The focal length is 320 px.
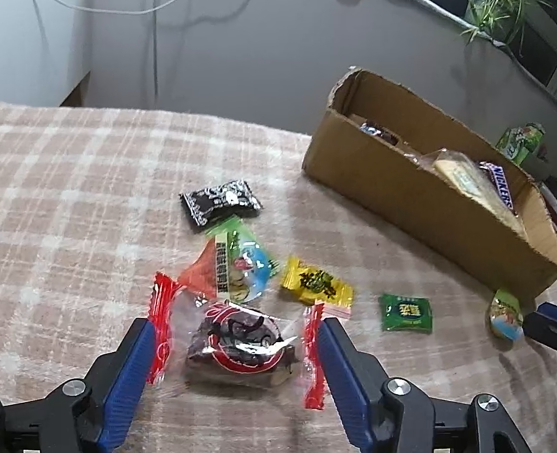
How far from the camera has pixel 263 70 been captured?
0.61 meters

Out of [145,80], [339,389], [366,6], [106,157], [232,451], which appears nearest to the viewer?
[339,389]

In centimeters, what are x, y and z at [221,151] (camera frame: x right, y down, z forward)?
(-4.4, -5.9, 24.6)

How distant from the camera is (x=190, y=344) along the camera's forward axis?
128mm

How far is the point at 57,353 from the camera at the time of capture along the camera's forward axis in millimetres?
114

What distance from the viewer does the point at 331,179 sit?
246mm

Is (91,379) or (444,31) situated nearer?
(91,379)

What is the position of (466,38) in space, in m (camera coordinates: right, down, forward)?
(0.451, -0.432, 0.563)

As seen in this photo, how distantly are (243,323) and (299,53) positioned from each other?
1.998 feet

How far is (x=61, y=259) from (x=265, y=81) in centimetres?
59.1

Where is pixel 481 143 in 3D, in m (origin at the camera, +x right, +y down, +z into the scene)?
(0.239, -0.097, 0.314)

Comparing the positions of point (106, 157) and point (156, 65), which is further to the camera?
point (156, 65)

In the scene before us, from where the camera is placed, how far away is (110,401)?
0.209 feet

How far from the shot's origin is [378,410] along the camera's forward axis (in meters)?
0.07

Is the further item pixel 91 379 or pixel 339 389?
pixel 339 389

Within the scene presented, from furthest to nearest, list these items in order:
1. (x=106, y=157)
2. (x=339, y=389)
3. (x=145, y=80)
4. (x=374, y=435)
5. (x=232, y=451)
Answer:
(x=145, y=80) > (x=106, y=157) > (x=232, y=451) > (x=339, y=389) > (x=374, y=435)

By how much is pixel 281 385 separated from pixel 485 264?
0.20m

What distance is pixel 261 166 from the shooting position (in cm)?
24.8

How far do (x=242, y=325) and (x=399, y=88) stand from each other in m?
0.31

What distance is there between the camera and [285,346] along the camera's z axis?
0.434 feet

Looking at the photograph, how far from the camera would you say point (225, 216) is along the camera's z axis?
7.90 inches

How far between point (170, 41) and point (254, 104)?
8.98 inches

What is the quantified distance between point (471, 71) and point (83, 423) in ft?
2.92
